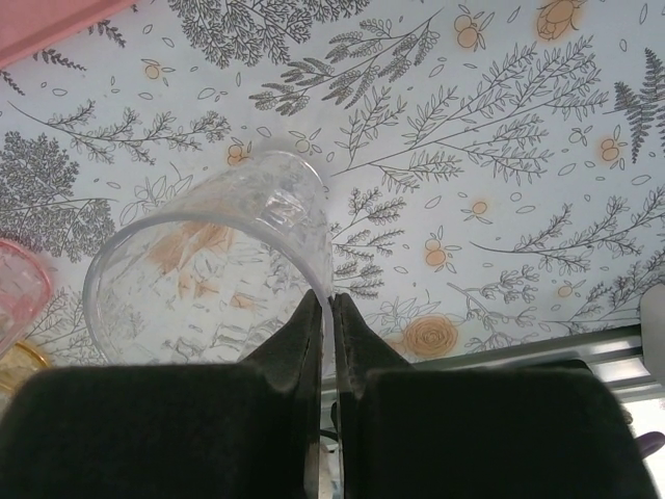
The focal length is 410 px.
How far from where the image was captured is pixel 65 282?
0.295m

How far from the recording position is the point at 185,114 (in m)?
0.240

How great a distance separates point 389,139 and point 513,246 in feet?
0.357

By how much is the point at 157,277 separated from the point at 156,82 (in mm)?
133

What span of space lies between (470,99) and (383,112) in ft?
0.159

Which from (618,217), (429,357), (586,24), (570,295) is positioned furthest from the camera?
(429,357)

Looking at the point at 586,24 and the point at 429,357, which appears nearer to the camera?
the point at 586,24

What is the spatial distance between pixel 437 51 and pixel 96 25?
187mm

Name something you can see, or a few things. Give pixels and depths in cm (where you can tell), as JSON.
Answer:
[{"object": "clear glass", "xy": [208, 270]}, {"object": "tablecloth", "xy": [499, 156], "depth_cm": 24.1}]

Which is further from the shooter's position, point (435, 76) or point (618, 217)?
point (618, 217)

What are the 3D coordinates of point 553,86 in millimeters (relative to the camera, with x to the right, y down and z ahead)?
(121, -89, 223)

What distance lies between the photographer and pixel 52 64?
0.231 metres

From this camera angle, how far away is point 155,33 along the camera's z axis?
8.72 inches

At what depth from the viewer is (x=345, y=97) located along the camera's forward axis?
0.231 m

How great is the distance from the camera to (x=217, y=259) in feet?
0.635

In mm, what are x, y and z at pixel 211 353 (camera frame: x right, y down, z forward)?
(-50, 43, 166)

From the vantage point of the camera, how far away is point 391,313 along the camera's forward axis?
0.293m

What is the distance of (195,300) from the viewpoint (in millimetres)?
175
